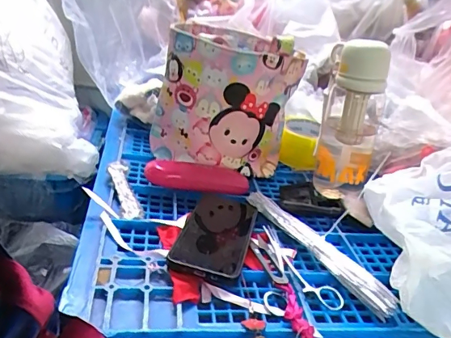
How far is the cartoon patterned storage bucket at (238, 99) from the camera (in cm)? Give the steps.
Edges: (241, 31), (213, 165)
Actual size ≈ 21.5 cm
Size in the image = √((241 − 213)² + (165 − 31)²) = 137 px
Focal length ≈ 450 px
Depth = focal length × actual size / size in the image = 450 × 21.5 / 137 = 70.6 cm
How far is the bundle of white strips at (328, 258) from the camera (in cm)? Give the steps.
Edges: (256, 192), (394, 314)
Actual size ≈ 22.1 cm
Size in the image = √((394 − 256)² + (314 − 192)²) = 184 px
Depth = focal length × actual size / size in the image = 450 × 22.1 / 184 = 54.0 cm
